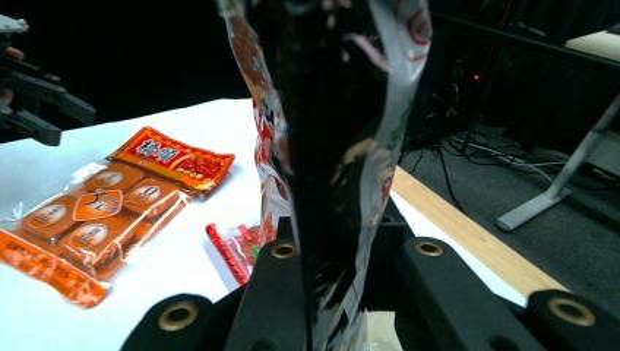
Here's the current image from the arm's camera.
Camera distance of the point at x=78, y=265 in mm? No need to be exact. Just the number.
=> 331
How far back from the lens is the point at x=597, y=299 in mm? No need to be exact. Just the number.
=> 1125
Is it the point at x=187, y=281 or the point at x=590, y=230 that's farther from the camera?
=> point at x=590, y=230
